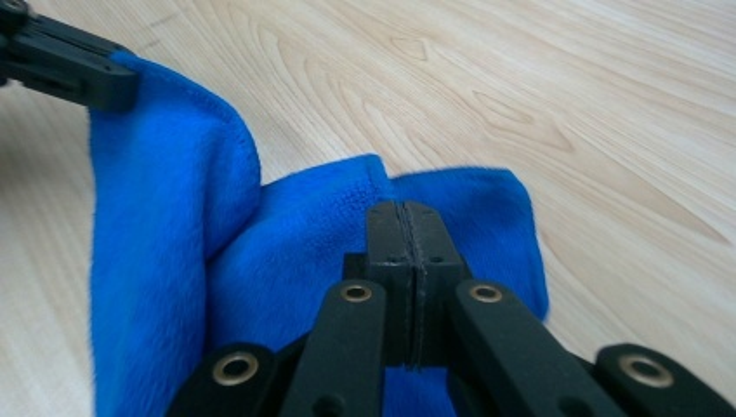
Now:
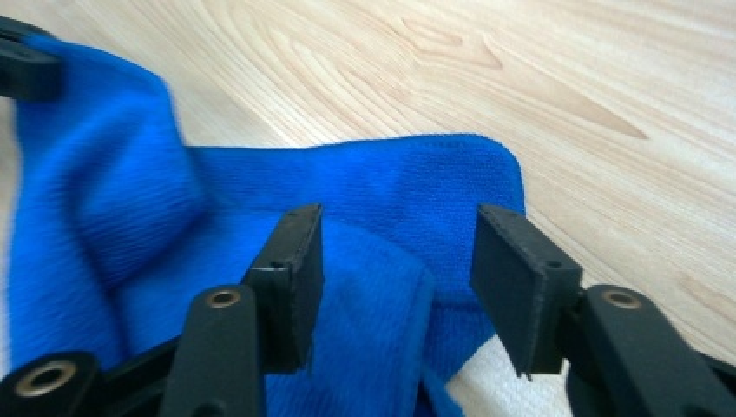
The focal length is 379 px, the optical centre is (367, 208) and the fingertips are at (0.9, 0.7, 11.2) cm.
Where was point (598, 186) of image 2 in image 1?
[674, 290]
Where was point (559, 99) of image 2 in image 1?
[633, 191]
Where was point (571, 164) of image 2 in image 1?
[646, 262]
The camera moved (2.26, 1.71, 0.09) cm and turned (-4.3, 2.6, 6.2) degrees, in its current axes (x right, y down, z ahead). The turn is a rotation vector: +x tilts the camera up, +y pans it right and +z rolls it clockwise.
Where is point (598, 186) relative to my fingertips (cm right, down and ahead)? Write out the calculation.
In image 1: (674, 290)
Lens distortion: small
Without the rotation = (674, 290) rotated by (4.3, -2.6, -6.2) degrees = (649, 227)
Disparity in x = 649 - 598 = 51 px
Pixels from centre = 649 - 367 = 282 px
Depth = (focal length · move right - pixels from centre · move ahead) / disparity = (379 · 2.26 - 282 · 0.09) / 51 = (856.54 - 25.38) / 51 = 831.16 / 51 = 16.3 cm
Right of the camera = (x - centre x) · depth / focal length = (598 - 367) · 16.3 / 379 = 9.9 cm
Down from the camera = (y - centre y) · depth / focal length = (186 - 208) · 16.3 / 379 = -0.9 cm
Offset = (right, down, depth) - fingertips = (9.9, -0.9, 16.3) - (0.9, 0.7, 11.2) = (9.0, -1.6, 5.1) cm
Between the fingers? no
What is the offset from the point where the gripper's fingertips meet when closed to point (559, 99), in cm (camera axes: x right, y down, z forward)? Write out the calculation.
In image 1: (633, 191)
Lens distortion: small
Without the rotation = (633, 191) rotated by (4.3, -2.6, -6.2) degrees = (606, 136)
Disparity in x = 606 - 559 = 47 px
Pixels from centre = 606 - 367 = 239 px
Depth = (focal length · move right - pixels from centre · move ahead) / disparity = (379 · 2.26 - 239 · 0.09) / 47 = (856.54 - 21.51) / 47 = 835.03 / 47 = 17.8 cm
Right of the camera = (x - centre x) · depth / focal length = (559 - 367) · 17.8 / 379 = 9.0 cm
Down from the camera = (y - centre y) · depth / focal length = (99 - 208) · 17.8 / 379 = -5.1 cm
Offset = (right, down, depth) - fingertips = (9.0, -5.1, 17.8) - (0.9, 0.7, 11.2) = (8.1, -5.8, 6.6) cm
Between the fingers? no
